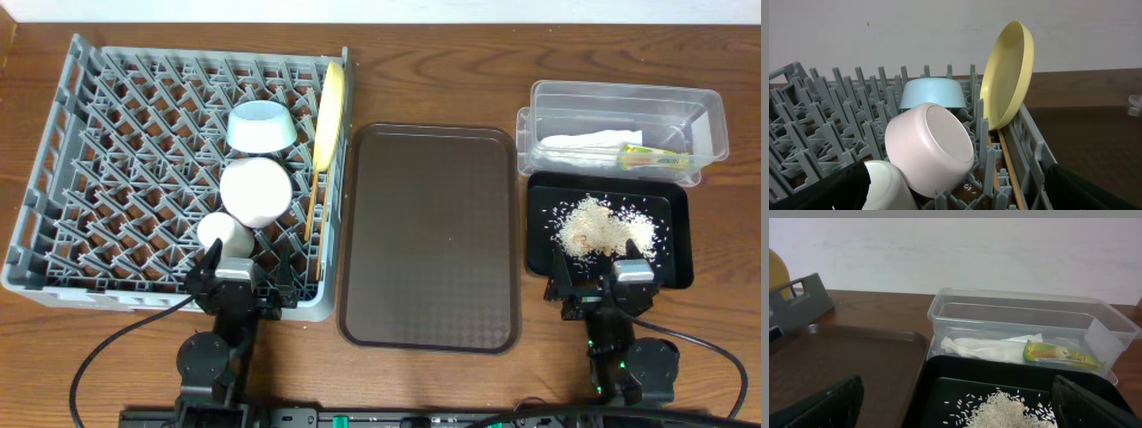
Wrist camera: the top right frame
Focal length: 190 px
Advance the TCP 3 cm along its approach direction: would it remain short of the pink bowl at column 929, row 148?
Yes.

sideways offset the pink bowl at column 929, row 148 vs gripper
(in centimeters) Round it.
Left by 3 cm.

